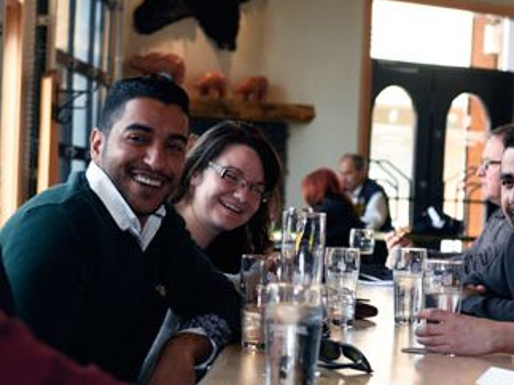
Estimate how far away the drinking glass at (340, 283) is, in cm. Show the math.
Opposite edges: (343, 247), (343, 328)
True size ≈ 17.6 cm
Size in the image = 328 - 247 = 81 px
Focal length ≈ 1400 px
Distance = focal length · true size / size in the image = 1400 · 17.6 / 81 = 304.2 cm
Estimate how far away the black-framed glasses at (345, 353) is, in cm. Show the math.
Opposite edges: (318, 360), (371, 365)
True size ≈ 8.2 cm
Size in the image = √((371 - 318)² + (365 - 360)²) = 53 px
Distance = focal length · true size / size in the image = 1400 · 8.2 / 53 = 216.6 cm
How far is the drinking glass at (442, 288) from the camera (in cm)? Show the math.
Opposite edges: (442, 258), (443, 311)
True size ≈ 9.6 cm
Size in the image = √((443 - 442)² + (311 - 258)²) = 53 px
Distance = focal length · true size / size in the image = 1400 · 9.6 / 53 = 253.6 cm
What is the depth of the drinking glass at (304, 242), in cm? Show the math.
Opposite edges: (305, 207), (299, 284)
True size ≈ 16.7 cm
Size in the image = √((305 - 299)² + (284 - 207)²) = 77 px
Distance = focal length · true size / size in the image = 1400 · 16.7 / 77 = 303.6 cm
